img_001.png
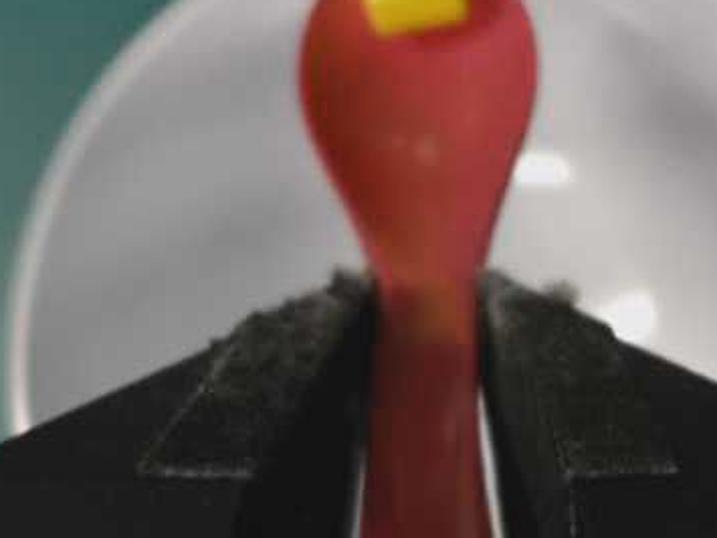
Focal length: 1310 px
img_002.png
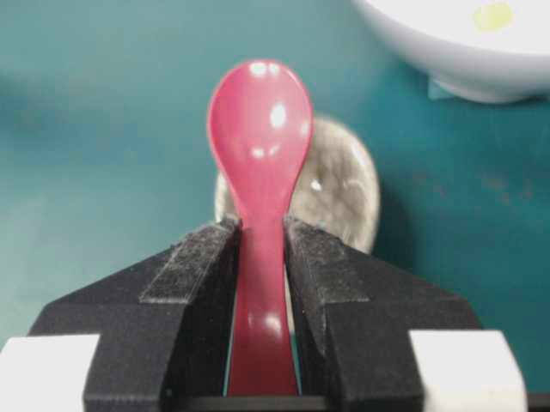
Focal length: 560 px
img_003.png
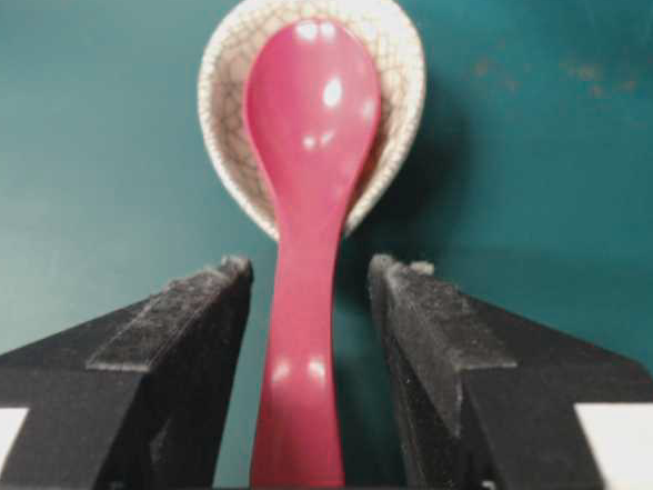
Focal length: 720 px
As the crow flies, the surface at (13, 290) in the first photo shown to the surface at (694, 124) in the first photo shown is sixteen centimetres.
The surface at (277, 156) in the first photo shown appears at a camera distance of twenty-seven centimetres.
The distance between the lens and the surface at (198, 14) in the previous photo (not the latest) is thirty-two centimetres.
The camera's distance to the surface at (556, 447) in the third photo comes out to eight centimetres.
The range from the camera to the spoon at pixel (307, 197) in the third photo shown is nineteen centimetres.
